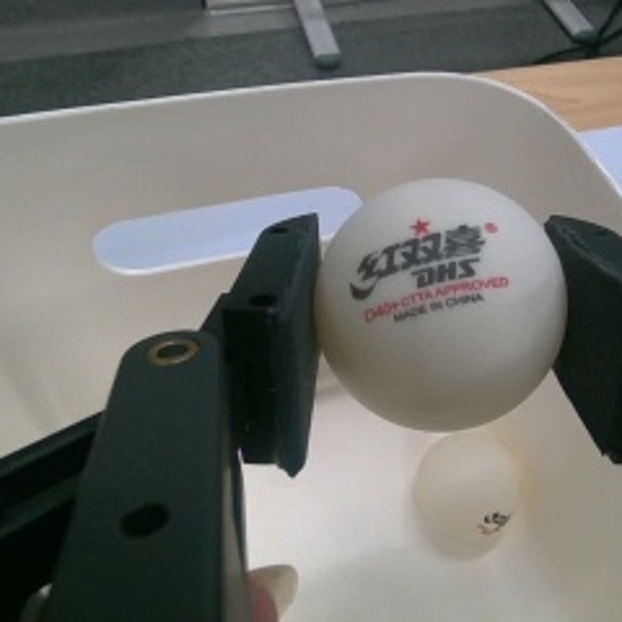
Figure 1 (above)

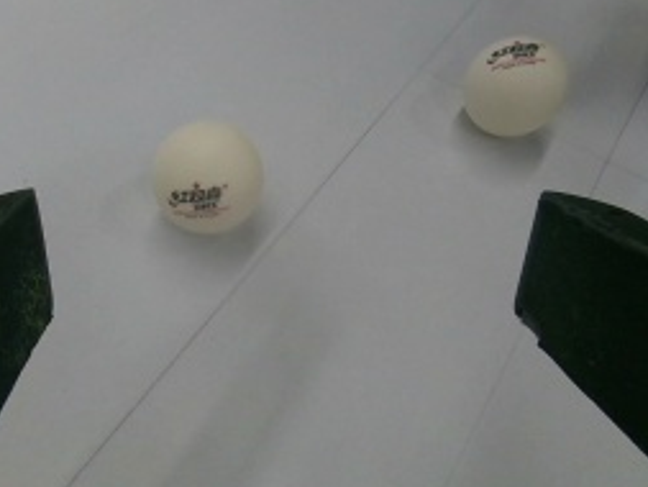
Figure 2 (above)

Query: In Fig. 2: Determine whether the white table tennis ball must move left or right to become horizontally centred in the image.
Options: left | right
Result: right
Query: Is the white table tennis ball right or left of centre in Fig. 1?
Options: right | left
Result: right
